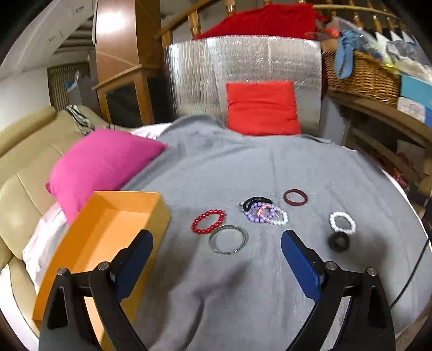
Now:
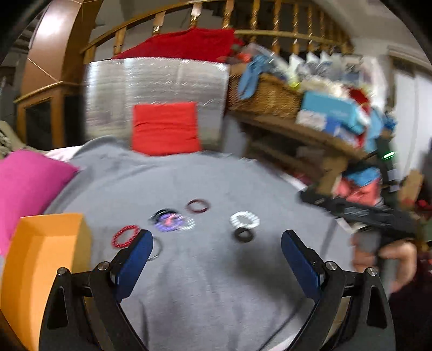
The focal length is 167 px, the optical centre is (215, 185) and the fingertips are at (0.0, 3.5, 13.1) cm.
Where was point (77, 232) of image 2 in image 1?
[152, 211]
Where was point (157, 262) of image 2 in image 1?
[236, 257]
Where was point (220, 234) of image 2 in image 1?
[314, 236]
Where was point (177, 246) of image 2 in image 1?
[264, 242]
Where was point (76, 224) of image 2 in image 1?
[152, 203]
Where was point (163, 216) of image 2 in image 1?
[255, 205]
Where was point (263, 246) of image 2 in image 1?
[358, 260]
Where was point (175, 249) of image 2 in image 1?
[260, 245]
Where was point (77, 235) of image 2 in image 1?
[150, 214]
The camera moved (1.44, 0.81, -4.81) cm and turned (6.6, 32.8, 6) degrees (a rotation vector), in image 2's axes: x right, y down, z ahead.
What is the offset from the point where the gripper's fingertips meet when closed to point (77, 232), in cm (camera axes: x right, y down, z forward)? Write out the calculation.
In image 1: (152, 211)
Lens distortion: too large to triangulate
Depth ≈ 19.2 cm
Right of the camera ≈ -22.3 cm
Down from the camera ≈ 7.5 cm
From the fingertips = (right, down, depth) - fingertips = (-22.3, 7.5, 19.2) - (0.0, 3.5, 13.1) = (-22.3, 4.0, 6.1) cm
Would the fingertips close on that exact spot? no
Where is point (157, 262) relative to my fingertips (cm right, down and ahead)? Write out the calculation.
In image 1: (236, 257)
Lens distortion: too large to triangulate
Depth ≈ 25.3 cm
Right of the camera ≈ -10.0 cm
Down from the camera ≈ 13.2 cm
From the fingertips = (right, down, depth) - fingertips = (-10.0, 13.2, 25.3) - (0.0, 3.5, 13.1) = (-10.0, 9.7, 12.2) cm
Would the fingertips close on that exact spot? no
